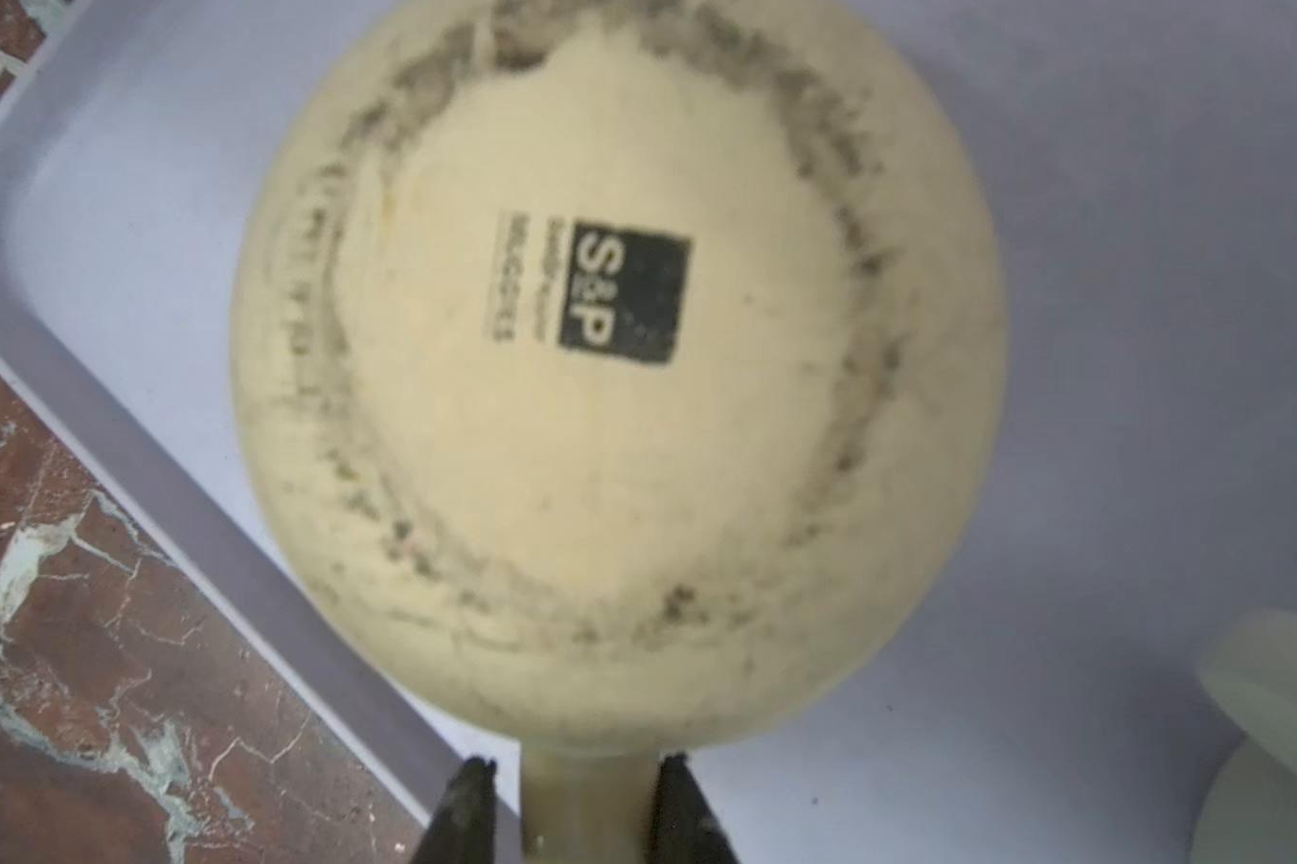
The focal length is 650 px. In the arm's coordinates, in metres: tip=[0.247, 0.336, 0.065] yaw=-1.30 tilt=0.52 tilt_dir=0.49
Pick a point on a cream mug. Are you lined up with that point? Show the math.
Cream mug: at (614, 316)
Spot straight below the gripper: (555, 788)
Gap right in the picture: about 0.009 m
Gap up in the picture: about 0.057 m
Picture right, in the arm's axes = (cos(yaw), sin(yaw)) = (cos(-1.30), sin(-1.30)) = (0.267, -0.964)
Picture up, in the arm's axes = (-sin(yaw), cos(yaw)) = (0.964, 0.267)
Move = gap right * picture right + gap up * picture up = 0.009 * (0.267, -0.964) + 0.057 * (0.964, 0.267) = (0.057, 0.007) m
New position = tip + move = (0.247, 0.336) + (0.057, 0.007) = (0.304, 0.343) m
Length of the move = sqrt(0.057^2 + 0.007^2) = 0.057 m
Lined up (within 0.02 m)? 0.057 >= 0.02, so no
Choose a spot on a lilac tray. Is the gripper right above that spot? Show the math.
Lilac tray: at (1160, 137)
Spot straight below the gripper: (555, 788)
Gap right in the picture: about 0.121 m
Gap up in the picture: about 0.107 m
Picture right, in the arm's axes = (cos(yaw), sin(yaw)) = (cos(-1.30), sin(-1.30)) = (0.267, -0.964)
Picture up, in the arm's axes = (-sin(yaw), cos(yaw)) = (0.964, 0.267)
Move = gap right * picture right + gap up * picture up = 0.121 * (0.267, -0.964) + 0.107 * (0.964, 0.267) = (0.135, -0.088) m
New position = tip + move = (0.247, 0.336) + (0.135, -0.088) = (0.382, 0.248) m
Length of the move = sqrt(0.135^2 + (-0.088)^2) = 0.161 m
Lined up (within 0.02 m)? 0.161 >= 0.02, so no
